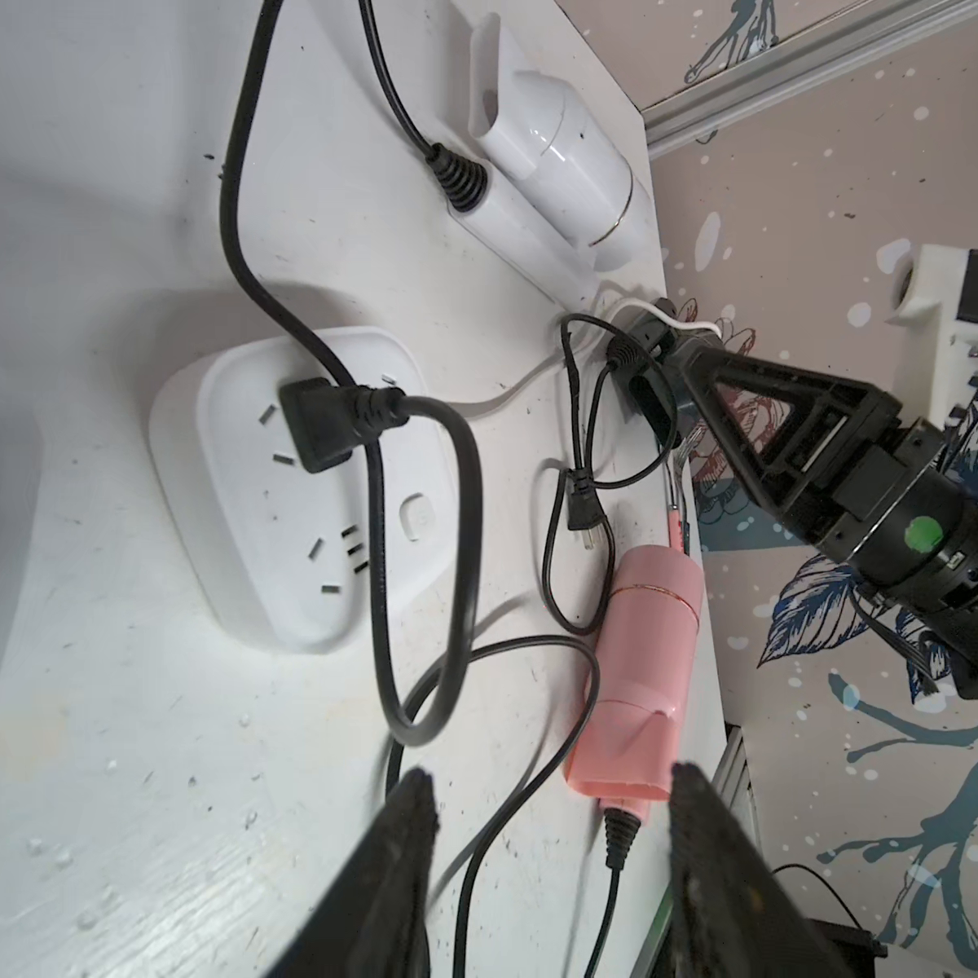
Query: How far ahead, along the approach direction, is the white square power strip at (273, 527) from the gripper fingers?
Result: 7.9 cm
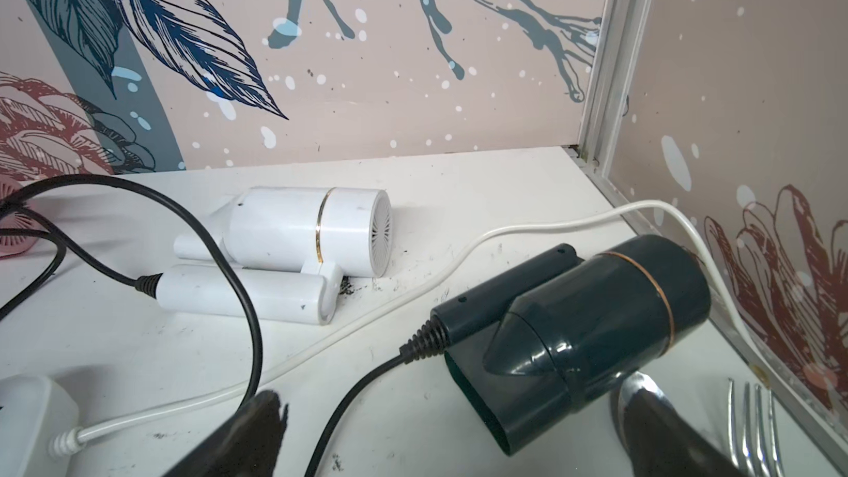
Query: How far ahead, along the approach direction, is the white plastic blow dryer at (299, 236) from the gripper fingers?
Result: 15.9 cm
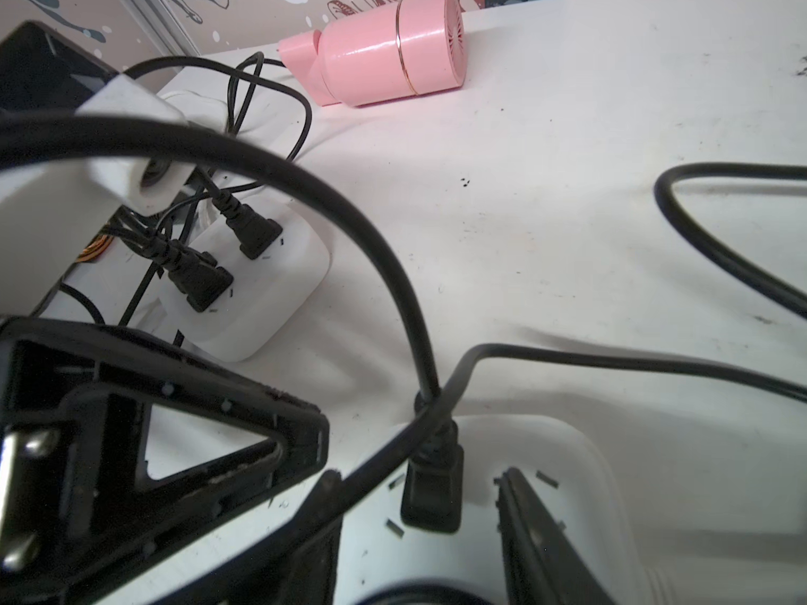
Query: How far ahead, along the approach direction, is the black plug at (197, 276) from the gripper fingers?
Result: 12.4 cm
